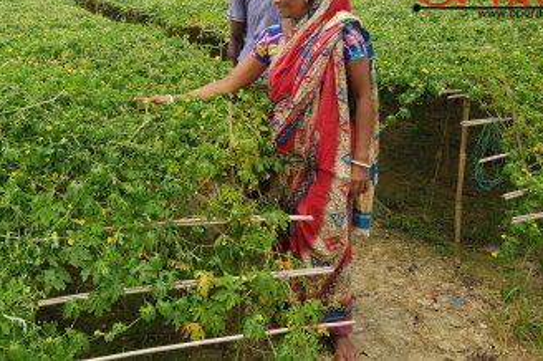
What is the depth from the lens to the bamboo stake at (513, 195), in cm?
372.3
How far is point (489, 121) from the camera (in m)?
4.283
